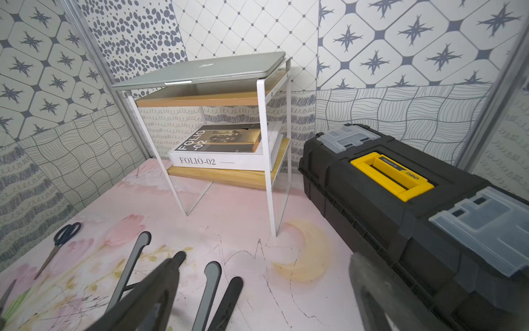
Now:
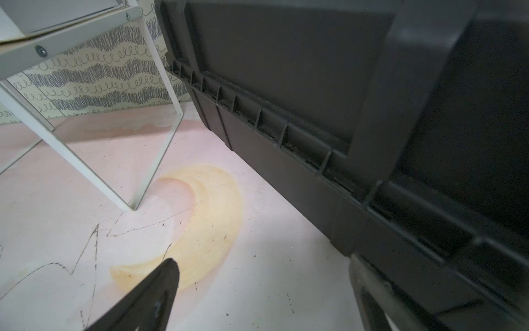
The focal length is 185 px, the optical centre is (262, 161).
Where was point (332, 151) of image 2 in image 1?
[382, 247]
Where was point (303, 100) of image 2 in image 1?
[373, 226]
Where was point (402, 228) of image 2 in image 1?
[400, 277]
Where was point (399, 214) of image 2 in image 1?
[400, 273]
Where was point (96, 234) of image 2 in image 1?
[260, 243]
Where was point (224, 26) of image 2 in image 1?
[345, 186]
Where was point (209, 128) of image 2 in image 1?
[310, 200]
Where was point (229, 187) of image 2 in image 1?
[323, 239]
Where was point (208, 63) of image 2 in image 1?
[329, 185]
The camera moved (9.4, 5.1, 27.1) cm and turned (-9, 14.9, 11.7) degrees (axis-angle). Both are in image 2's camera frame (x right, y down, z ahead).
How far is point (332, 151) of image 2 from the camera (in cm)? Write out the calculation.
In image 1: (382, 247)
Lens distortion: small, but non-square pixels can throw off triangulation
Depth by eye ≈ 9.6 cm
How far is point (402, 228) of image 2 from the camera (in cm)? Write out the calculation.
In image 1: (400, 277)
Lens distortion: small, but non-square pixels can throw off triangulation
Depth by eye ≈ 7.8 cm
